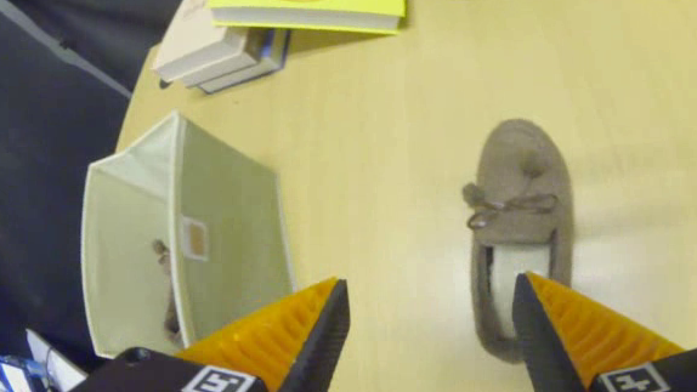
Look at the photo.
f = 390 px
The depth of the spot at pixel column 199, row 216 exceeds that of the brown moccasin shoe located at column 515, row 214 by 0.060 metres.
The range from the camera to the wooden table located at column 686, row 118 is 0.272 metres.
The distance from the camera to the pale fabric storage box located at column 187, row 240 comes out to 0.316 metres.
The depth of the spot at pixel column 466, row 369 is 0.322 metres.
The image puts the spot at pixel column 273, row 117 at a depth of 0.537 metres.
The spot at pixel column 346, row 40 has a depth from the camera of 0.522 metres.
